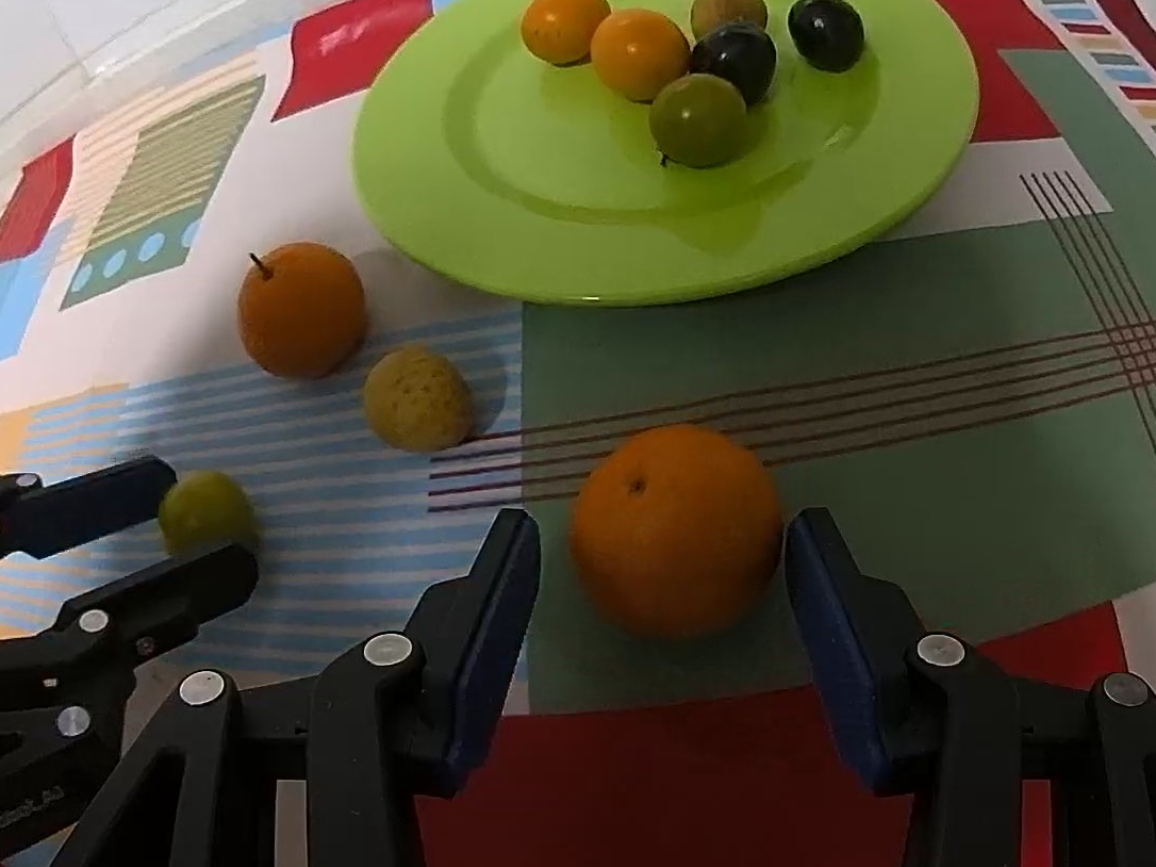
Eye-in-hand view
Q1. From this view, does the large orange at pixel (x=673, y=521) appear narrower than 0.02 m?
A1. no

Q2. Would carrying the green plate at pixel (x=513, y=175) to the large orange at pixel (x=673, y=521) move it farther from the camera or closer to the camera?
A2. closer

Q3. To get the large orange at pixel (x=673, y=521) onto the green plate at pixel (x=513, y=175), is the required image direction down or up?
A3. up

